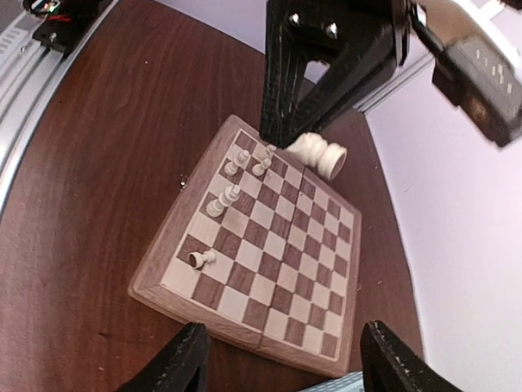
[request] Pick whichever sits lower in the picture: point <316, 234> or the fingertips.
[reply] The fingertips
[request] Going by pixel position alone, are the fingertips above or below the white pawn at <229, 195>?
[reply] Below
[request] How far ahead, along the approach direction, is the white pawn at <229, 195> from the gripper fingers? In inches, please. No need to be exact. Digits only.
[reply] 8
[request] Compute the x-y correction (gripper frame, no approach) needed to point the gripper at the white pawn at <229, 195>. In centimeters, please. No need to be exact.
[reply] 5 left; 4 down
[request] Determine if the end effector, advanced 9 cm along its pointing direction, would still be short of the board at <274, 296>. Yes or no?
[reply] Yes
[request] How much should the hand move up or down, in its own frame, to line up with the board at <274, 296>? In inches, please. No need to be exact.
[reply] 6 down
